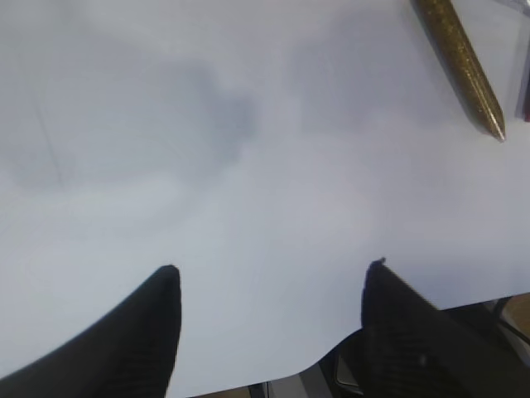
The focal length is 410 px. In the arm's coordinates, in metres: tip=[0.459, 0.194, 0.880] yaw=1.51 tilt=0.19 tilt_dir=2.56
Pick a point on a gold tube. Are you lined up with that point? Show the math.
Gold tube: pixel (442, 22)
Where the gripper would land: (251, 204)
Offset right in the picture ≈ 0.095 m
Offset up in the picture ≈ 0.094 m
Picture right, in the arm's axes = (cos(yaw), sin(yaw)) = (cos(1.51), sin(1.51)) = (0.061, 0.998)
Picture up, in the arm's axes = (-sin(yaw), cos(yaw)) = (-0.998, 0.061)
Move = offset right × picture right + offset up × picture up = 0.095 × (0.061, 0.998) + 0.094 × (-0.998, 0.061) = (-0.088, 0.101) m
Goal = tip + move = (0.459, 0.194) + (-0.088, 0.101) = (0.371, 0.295) m
Distance to move = √((-0.088)² + 0.101²) = 0.134 m
Lined up (within 0.02 m)? 0.134 ≥ 0.02, so no
